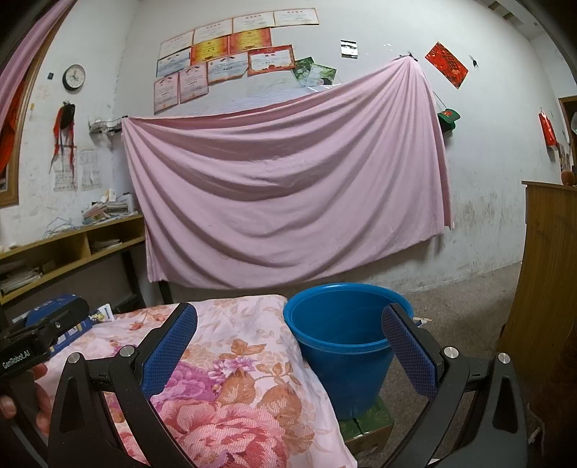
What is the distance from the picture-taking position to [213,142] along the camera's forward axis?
1.047 metres

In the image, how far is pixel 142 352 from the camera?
2.45 inches

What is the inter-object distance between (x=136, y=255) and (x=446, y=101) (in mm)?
2350

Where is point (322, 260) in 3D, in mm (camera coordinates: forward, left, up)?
(1108, -184, -104)

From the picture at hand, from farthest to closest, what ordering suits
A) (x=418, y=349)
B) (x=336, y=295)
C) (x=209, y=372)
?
(x=336, y=295)
(x=209, y=372)
(x=418, y=349)

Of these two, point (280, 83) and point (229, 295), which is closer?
point (280, 83)

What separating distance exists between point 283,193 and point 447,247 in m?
1.088

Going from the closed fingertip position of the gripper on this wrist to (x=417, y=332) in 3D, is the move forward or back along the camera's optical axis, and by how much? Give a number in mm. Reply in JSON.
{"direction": "back", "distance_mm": 55}

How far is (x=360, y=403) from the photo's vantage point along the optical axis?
14.21 inches

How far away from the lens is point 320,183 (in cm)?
109.0

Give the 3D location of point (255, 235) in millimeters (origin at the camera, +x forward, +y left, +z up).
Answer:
(1127, 156, 23)

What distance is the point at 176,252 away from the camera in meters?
1.124

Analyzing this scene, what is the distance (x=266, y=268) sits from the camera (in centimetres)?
113.3

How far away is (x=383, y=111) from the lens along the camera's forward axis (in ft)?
3.211

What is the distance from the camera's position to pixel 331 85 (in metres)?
1.006

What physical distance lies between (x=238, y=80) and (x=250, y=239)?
0.939m

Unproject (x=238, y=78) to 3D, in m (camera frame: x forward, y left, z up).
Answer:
(1.023, 0.279, 0.941)

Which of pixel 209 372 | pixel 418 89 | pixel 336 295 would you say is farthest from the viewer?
pixel 418 89

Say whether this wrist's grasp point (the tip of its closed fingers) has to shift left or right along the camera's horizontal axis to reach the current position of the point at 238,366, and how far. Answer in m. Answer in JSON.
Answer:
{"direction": "left", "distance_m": 0.061}

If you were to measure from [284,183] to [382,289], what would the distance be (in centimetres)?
75.5

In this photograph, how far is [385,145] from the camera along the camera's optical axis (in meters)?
1.019

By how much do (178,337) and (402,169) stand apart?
121.9 centimetres

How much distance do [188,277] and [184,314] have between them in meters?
1.176

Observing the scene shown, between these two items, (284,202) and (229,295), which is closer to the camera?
(284,202)

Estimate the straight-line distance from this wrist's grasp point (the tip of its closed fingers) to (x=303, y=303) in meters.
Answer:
0.386

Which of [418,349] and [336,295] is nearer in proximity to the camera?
[418,349]

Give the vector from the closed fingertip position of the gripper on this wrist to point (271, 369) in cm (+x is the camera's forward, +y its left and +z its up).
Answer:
(10.9, 1.9, -12.3)
